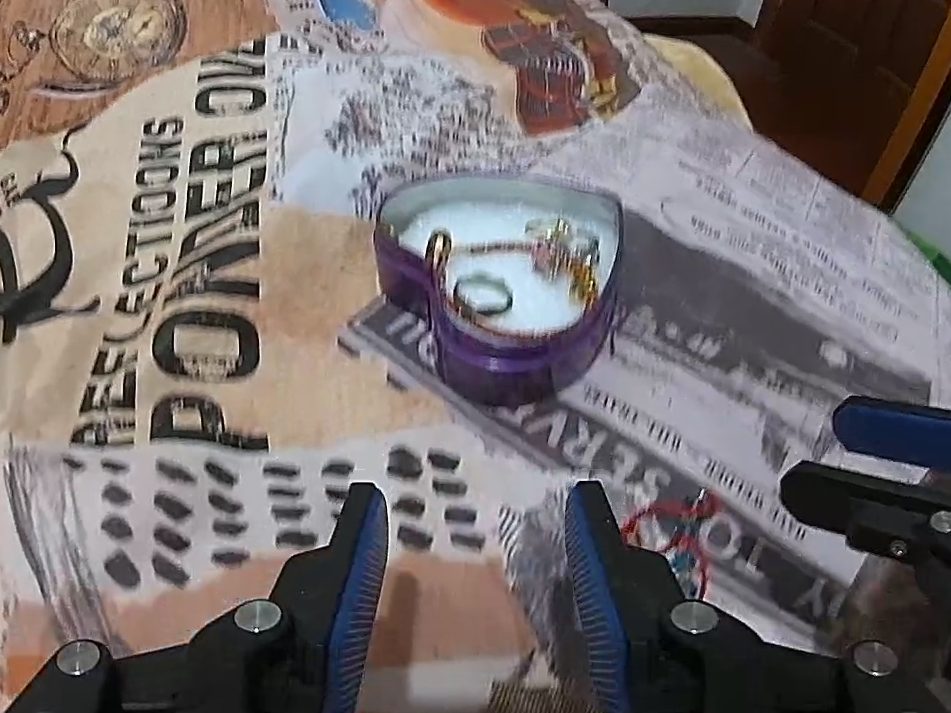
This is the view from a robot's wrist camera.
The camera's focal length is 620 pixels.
(1) Planning a pinch grasp: is the purple heart tin @ <535, 245> narrower than the 6.3 cm finger gap? Format: JSON
Solution: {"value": false}
(2) How far is the purple heart tin @ <535, 245> from where the picture was taken in centimetres? Round it. Format: JSON
Solution: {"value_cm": 24}
(3) Let me know the depth of the printed newspaper-pattern bedspread @ <129, 358>. [centimetres] Round it. Format: JSON
Solution: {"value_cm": 20}
